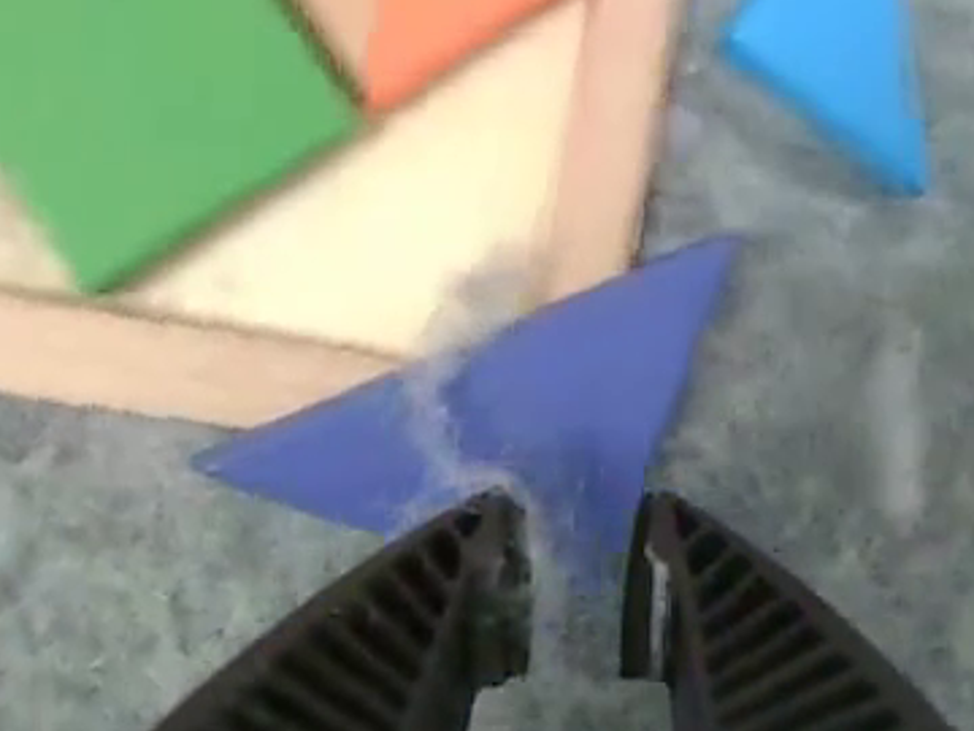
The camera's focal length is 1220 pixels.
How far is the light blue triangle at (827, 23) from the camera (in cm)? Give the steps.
Real span ≈ 2.5 cm
Edge pixels: (722, 37), (907, 13)
Span in the image = √((907 - 722)² + (37 - 13)²) = 187 px
Distance = focal length × real span / span in the image = 1220 × 2.5 / 187 = 16.3 cm
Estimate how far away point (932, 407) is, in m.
0.172
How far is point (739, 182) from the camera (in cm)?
16.4
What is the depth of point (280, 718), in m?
0.094
